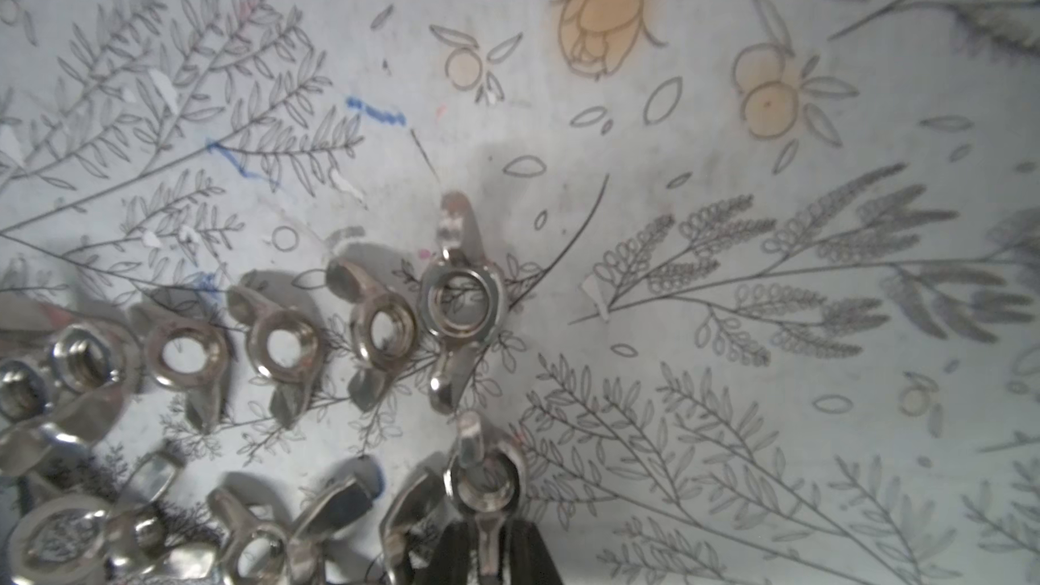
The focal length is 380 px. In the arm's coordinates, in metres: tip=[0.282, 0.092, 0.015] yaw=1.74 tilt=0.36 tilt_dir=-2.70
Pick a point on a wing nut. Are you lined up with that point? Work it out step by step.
Wing nut: pixel (486, 487)
Going straight down, the gripper lands at: (490, 544)
Gap right in the image ≈ -0.001 m
Gap up in the image ≈ 0.013 m
Image right, in the arm's axes = (cos(yaw), sin(yaw)) = (cos(1.74), sin(1.74)) = (-0.168, 0.986)
Image up, in the arm's axes = (-sin(yaw), cos(yaw)) = (-0.986, -0.168)
Move = gap right × image right + gap up × image up = -0.001 × (-0.168, 0.986) + 0.013 × (-0.986, -0.168) = (-0.013, -0.003) m
New position = tip + move = (0.282, 0.092) + (-0.013, -0.003) = (0.269, 0.089) m
Distance to move = √((-0.013)² + (-0.003)²) = 0.013 m
Lined up (within 0.02 m)? 0.013 < 0.02, so yes
